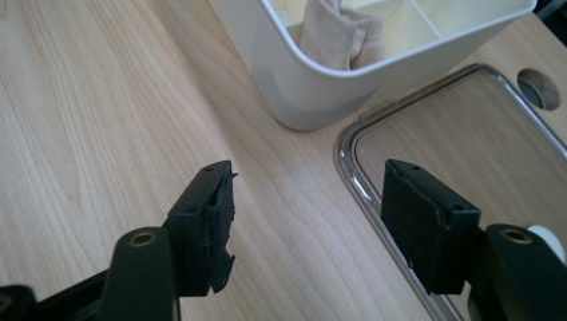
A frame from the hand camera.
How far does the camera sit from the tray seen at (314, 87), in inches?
about 6.0 in

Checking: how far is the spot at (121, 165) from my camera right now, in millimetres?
about 178 mm

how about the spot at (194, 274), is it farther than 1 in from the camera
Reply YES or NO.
YES

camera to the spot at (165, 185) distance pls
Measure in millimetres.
about 180 mm

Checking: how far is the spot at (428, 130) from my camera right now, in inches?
about 9.4 in

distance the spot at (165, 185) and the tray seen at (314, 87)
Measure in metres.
about 0.108 m

